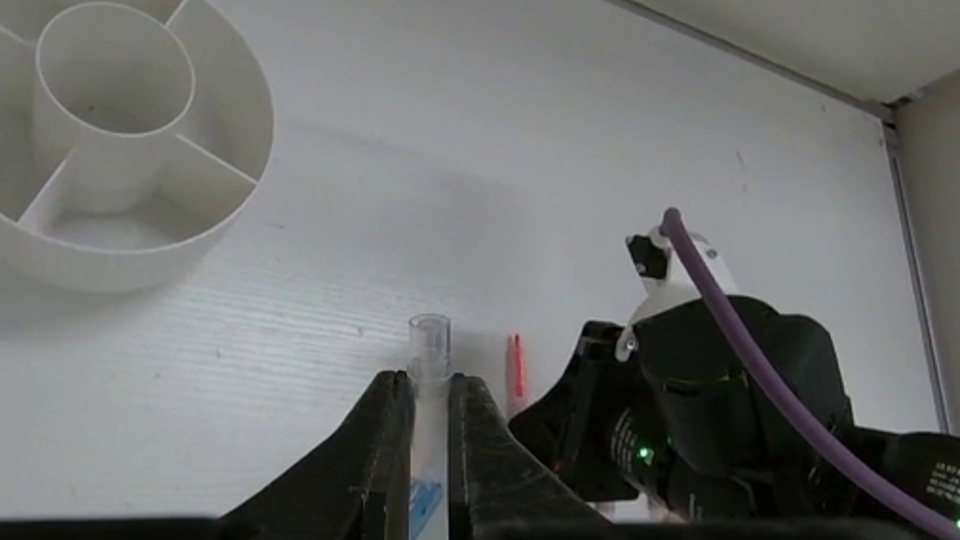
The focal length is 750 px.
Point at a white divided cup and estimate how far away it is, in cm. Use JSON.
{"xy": [115, 73], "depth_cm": 35.0}
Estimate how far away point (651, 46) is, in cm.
68.4
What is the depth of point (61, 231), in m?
0.374
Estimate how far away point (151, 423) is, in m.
0.392
